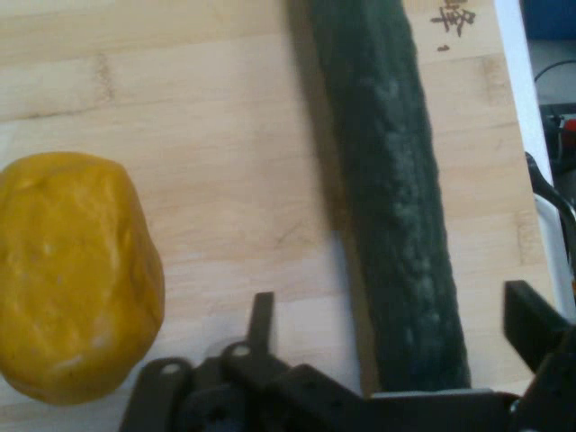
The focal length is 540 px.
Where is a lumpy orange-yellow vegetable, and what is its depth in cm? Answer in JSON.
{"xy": [83, 278], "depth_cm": 18.3}
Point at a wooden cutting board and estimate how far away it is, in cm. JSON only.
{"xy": [181, 90], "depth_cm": 24.4}
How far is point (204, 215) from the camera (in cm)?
23.9
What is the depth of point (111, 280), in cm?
18.6
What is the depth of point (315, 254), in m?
0.240
